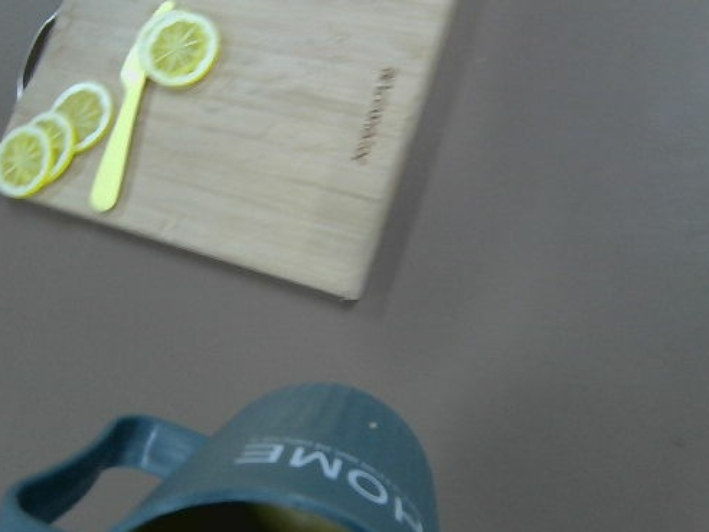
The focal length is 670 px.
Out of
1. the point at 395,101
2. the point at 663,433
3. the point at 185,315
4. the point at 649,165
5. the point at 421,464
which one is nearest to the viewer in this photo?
the point at 421,464

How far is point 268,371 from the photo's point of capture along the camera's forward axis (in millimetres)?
437

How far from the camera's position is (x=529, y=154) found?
16.31 inches

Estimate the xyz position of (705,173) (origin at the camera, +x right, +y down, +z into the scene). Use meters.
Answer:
(0.203, -0.053, 0.377)

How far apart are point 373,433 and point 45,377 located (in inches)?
15.73

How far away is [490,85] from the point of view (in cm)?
43.4

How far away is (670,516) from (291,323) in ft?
0.811

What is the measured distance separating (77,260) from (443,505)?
322 millimetres

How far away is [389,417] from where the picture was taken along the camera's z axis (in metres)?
0.185

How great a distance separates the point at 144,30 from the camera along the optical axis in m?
0.509

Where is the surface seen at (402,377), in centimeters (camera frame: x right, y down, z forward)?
(3.0, 6.8, 40.7)

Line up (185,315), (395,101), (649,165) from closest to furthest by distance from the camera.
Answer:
(649,165) → (395,101) → (185,315)

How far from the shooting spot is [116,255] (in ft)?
1.642

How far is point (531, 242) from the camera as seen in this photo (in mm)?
401

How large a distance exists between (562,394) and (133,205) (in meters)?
0.321

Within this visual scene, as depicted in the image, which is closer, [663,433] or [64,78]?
[663,433]

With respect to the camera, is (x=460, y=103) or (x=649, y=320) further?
(x=460, y=103)

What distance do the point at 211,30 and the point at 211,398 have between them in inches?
10.42

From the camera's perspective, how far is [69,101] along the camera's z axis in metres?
0.526

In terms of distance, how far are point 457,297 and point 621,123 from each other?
146 millimetres

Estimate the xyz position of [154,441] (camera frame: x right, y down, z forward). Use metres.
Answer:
(-0.058, 0.051, 0.198)

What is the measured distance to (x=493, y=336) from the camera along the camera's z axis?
395 millimetres

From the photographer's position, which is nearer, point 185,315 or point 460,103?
point 460,103
